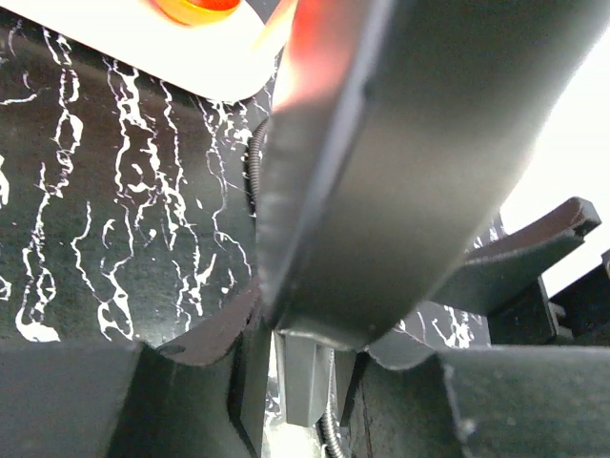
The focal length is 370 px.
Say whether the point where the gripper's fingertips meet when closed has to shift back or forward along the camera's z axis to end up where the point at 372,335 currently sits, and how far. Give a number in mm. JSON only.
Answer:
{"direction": "back", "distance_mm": 77}

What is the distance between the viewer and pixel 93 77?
1.221 feet

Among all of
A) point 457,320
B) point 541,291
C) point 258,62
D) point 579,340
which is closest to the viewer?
point 579,340

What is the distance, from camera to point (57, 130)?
1.107 ft

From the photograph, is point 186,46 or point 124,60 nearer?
point 124,60

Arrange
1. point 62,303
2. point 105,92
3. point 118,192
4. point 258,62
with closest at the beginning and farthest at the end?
point 62,303, point 118,192, point 105,92, point 258,62

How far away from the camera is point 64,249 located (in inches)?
12.25

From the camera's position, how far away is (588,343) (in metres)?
0.176

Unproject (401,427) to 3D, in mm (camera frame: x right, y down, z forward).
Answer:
(11, 23, 44)

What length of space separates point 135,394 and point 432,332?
1.842 ft

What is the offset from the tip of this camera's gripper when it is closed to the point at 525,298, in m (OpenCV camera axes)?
(0.134, 0.020, 0.073)

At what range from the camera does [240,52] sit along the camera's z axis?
0.457 metres

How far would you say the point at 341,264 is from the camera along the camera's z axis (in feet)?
0.204

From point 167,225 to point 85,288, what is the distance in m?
0.092

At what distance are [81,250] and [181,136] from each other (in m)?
0.161

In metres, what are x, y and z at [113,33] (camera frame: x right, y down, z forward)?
(-0.194, -0.200, 0.370)

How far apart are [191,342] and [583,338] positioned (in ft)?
0.634

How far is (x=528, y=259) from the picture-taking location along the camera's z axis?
0.205m

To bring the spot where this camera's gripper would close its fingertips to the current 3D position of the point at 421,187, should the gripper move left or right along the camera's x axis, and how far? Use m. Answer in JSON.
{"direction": "right", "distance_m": 0.018}

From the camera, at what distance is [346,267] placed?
2.46 inches

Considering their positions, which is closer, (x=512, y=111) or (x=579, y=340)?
(x=512, y=111)

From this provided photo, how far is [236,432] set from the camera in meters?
0.066

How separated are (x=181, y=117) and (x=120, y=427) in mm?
430

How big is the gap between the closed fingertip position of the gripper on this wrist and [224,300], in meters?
0.247

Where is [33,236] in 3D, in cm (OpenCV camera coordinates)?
(-22.4, 0.3, 30.2)

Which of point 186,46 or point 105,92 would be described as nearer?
point 105,92

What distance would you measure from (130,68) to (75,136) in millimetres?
106
